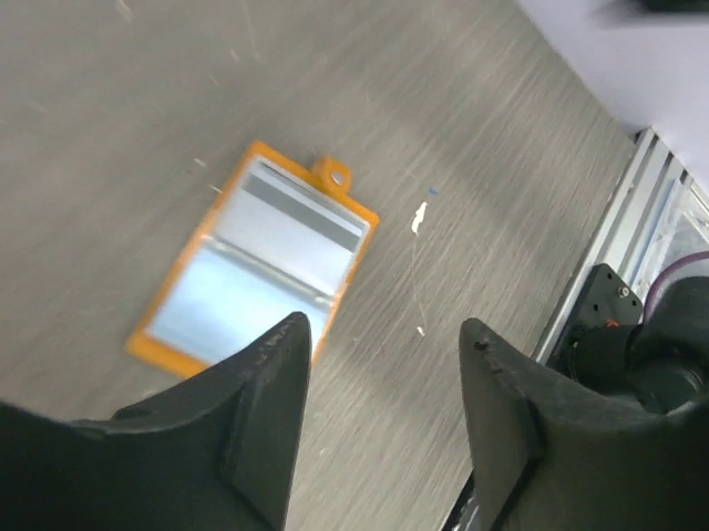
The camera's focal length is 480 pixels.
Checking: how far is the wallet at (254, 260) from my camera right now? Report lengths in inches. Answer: 12.2
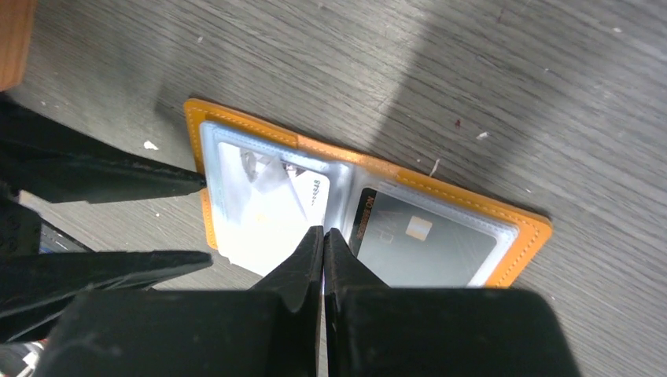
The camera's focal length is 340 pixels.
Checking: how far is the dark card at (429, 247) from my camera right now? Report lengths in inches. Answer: 5.5
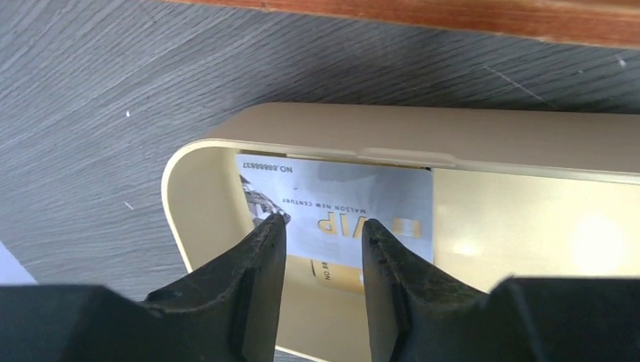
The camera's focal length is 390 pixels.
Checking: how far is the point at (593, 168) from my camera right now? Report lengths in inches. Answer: 3.2
